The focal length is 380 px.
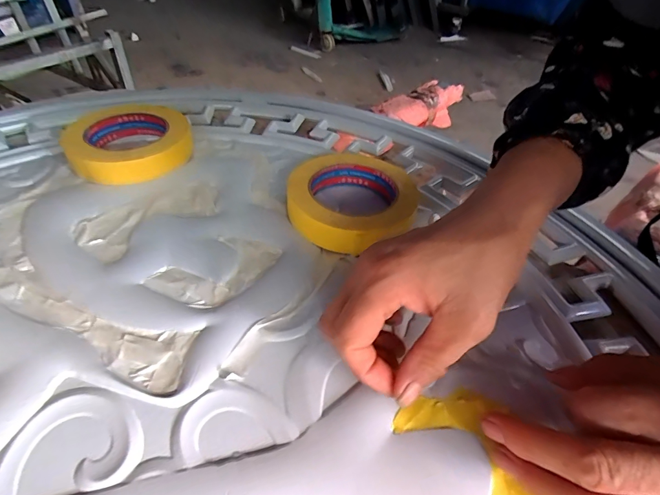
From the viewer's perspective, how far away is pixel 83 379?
0.736ft

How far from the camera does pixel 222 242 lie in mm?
307

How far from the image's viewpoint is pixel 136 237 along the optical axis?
308mm

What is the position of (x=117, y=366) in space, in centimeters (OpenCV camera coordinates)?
(-13.0, 7.2, 22.9)

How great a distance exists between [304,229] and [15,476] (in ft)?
0.73

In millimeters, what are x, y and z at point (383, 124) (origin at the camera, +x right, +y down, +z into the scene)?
(68, -157, 479)

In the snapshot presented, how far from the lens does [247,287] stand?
27.8 centimetres

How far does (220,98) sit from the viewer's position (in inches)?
19.24

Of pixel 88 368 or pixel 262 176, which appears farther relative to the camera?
pixel 262 176

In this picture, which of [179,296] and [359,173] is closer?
[179,296]

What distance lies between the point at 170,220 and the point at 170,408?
0.17 metres

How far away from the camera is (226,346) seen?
0.24 metres

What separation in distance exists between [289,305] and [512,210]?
155 millimetres

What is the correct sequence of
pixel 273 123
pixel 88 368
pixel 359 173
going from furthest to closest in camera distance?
pixel 273 123 → pixel 359 173 → pixel 88 368

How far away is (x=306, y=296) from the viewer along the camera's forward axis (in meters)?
0.28

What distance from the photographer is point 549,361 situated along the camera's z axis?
0.24 metres

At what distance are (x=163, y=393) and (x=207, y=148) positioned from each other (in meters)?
0.28

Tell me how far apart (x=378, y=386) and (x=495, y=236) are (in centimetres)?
10.1

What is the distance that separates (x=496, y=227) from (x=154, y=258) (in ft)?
0.80

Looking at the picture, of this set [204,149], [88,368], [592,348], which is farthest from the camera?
[204,149]

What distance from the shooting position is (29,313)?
254 millimetres

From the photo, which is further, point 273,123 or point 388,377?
point 273,123

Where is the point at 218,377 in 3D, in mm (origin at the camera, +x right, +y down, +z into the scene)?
(-68, 78, 227)
